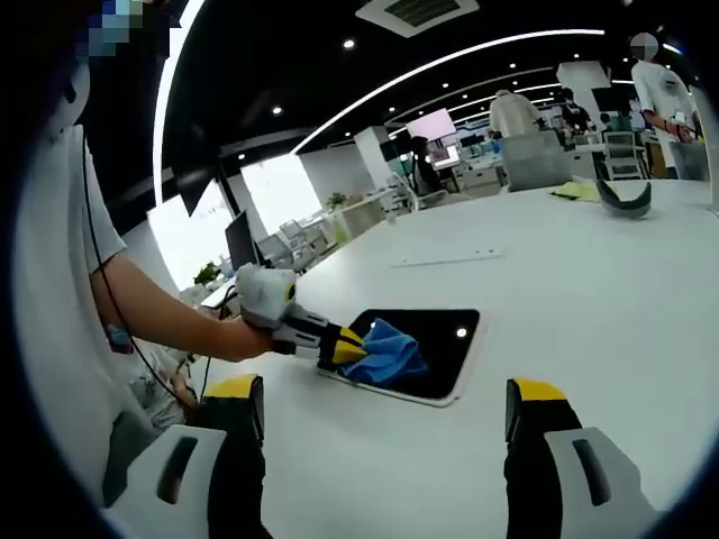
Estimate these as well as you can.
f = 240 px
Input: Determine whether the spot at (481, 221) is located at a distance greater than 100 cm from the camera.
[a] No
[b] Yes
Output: a
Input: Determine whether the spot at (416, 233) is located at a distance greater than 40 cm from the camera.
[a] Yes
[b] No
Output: a
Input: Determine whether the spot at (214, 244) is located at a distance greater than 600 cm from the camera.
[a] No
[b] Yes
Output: a
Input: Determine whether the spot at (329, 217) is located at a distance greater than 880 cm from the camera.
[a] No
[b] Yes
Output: a
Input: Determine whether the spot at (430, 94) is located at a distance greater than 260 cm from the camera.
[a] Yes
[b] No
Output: a
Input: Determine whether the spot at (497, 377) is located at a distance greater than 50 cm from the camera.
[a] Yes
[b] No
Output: b
